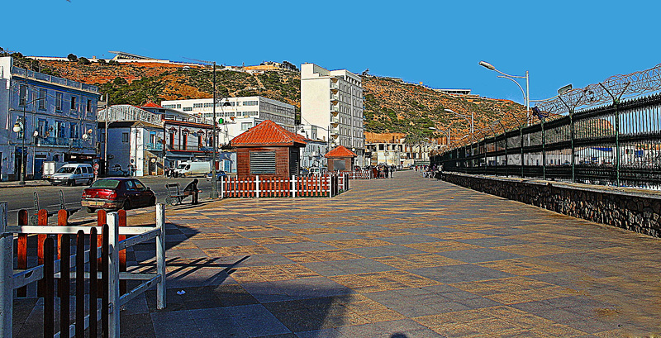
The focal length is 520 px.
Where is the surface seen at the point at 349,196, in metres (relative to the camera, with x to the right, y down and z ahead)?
(0.91, 1.28, 24.33)

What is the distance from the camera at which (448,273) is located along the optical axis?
22.7 feet

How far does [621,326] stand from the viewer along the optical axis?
4.64 m

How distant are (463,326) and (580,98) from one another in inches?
387

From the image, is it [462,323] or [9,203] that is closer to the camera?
[462,323]

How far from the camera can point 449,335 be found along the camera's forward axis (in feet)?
14.6

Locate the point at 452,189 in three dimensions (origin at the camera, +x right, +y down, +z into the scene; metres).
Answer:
(7.07, 1.20, 29.95)

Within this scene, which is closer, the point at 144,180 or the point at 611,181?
the point at 611,181

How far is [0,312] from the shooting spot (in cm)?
278

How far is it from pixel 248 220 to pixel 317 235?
3.39 m

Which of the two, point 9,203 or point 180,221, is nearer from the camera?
point 180,221

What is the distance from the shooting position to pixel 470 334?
4.50m

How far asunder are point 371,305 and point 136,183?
15.9m

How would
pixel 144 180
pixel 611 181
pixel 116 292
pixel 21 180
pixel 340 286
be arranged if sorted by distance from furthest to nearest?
pixel 144 180, pixel 21 180, pixel 611 181, pixel 340 286, pixel 116 292

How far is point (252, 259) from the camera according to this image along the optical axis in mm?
7922

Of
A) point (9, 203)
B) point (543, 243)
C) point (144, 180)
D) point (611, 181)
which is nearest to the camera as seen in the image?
point (543, 243)

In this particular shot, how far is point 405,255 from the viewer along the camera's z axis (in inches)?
327

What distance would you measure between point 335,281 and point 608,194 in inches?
308

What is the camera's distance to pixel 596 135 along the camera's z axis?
39.3 ft

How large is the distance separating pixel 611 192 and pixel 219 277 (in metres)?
8.45

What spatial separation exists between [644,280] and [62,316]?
634 cm

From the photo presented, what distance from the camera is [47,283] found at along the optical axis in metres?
3.09

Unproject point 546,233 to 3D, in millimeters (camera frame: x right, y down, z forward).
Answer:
(4407, 1315, 10531)
